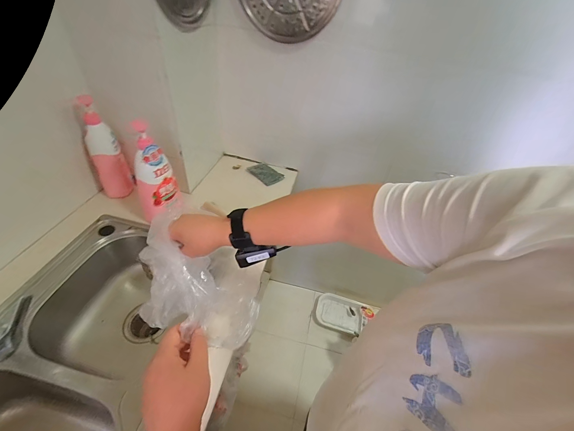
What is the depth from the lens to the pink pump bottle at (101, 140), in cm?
71.9
